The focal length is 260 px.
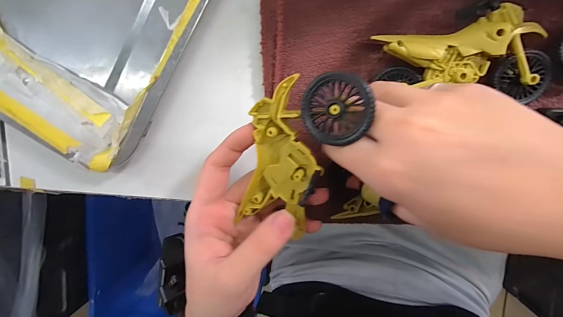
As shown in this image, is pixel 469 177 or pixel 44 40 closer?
pixel 469 177

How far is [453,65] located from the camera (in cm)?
17.5

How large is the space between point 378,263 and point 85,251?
623 millimetres

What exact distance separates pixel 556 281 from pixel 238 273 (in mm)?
1060

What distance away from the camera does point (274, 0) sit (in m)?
0.187

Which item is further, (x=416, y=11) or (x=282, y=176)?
(x=416, y=11)

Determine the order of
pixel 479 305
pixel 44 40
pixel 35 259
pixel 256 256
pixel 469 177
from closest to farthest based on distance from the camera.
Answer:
1. pixel 469 177
2. pixel 256 256
3. pixel 44 40
4. pixel 479 305
5. pixel 35 259

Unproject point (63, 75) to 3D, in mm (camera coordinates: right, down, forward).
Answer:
(-185, -70, 217)

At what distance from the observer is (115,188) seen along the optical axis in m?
0.234

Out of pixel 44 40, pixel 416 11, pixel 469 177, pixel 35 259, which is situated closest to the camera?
pixel 469 177

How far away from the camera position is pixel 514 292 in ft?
2.965

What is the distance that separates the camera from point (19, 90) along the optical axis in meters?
0.219

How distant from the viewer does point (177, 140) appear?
0.234m

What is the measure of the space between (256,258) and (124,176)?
0.155 meters

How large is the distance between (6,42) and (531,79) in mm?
405

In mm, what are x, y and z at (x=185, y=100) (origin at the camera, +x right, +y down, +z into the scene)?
(-82, -49, 217)

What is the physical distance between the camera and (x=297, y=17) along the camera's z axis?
0.190m

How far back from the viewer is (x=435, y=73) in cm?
17.9

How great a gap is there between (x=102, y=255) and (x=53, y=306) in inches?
4.59

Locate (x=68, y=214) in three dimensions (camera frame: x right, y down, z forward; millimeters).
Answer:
(-430, 112, 516)

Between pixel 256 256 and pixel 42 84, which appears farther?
pixel 42 84

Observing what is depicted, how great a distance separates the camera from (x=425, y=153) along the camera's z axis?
10.9cm

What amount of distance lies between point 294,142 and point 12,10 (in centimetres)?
27.6
